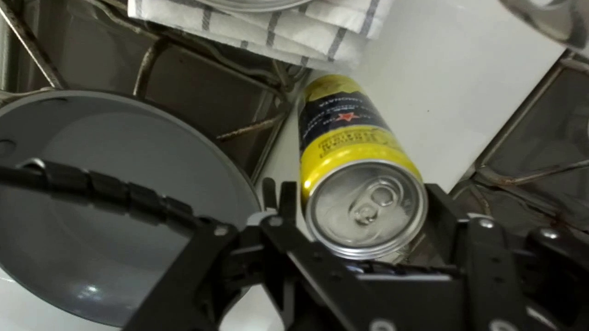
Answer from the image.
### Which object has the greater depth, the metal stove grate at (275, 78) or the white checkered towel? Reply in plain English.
For the metal stove grate at (275, 78) versus the white checkered towel, the deeper object is the metal stove grate.

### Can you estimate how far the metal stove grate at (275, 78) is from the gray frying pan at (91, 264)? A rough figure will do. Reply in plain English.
The direct distance between the gray frying pan at (91, 264) and the metal stove grate at (275, 78) works out to 22 cm.

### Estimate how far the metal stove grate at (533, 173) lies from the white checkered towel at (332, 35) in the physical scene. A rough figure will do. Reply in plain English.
The Euclidean distance from the white checkered towel at (332, 35) to the metal stove grate at (533, 173) measures 23 cm.

